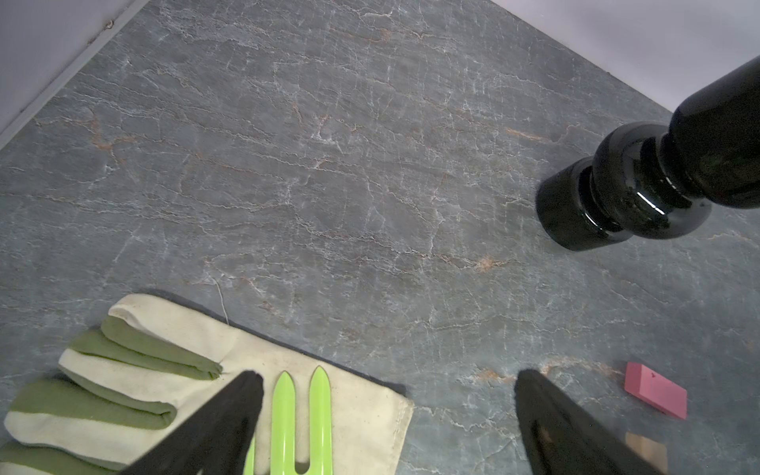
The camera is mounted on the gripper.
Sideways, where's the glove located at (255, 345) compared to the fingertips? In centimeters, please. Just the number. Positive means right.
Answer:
-10.0
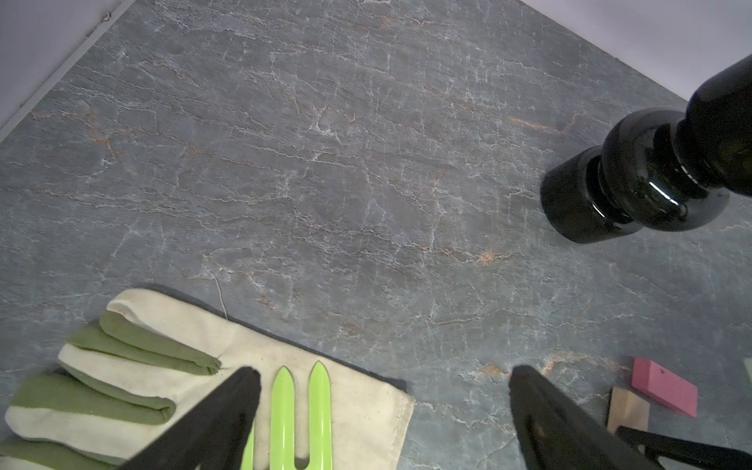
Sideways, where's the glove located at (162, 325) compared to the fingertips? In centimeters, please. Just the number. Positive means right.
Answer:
-15.7
